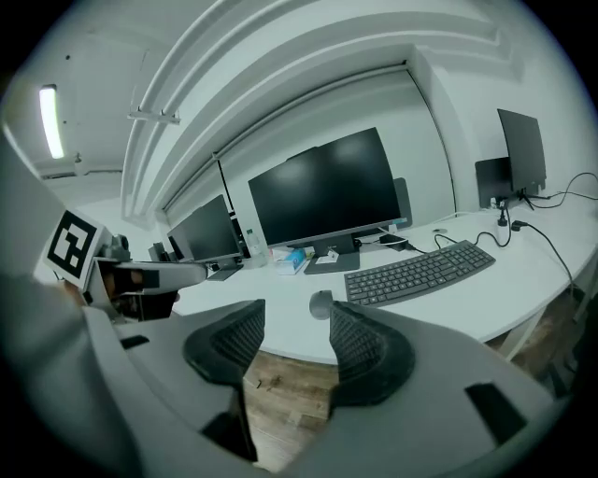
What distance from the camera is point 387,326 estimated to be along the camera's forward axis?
5.1cm

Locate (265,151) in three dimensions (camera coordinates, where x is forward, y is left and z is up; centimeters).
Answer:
(98.6, 25.6, 64.7)

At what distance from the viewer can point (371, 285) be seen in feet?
1.047

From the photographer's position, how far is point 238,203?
1.233 meters

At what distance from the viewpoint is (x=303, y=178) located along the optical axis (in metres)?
0.484

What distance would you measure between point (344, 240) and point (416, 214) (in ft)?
2.049

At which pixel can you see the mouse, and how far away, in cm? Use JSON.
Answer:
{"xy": [320, 303], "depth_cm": 30.6}

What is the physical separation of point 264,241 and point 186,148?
125.6 centimetres

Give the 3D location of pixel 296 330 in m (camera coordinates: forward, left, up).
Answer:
(0.282, 0.005, -0.214)

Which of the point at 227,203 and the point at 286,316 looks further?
the point at 227,203

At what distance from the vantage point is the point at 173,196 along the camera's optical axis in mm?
1650

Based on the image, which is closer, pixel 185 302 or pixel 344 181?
pixel 344 181

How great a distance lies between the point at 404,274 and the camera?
0.300m

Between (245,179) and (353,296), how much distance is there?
119.0 cm

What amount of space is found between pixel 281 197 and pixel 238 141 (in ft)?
3.080

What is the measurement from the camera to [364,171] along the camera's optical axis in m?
0.400

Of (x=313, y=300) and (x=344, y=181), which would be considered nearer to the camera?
(x=313, y=300)

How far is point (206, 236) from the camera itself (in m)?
0.754
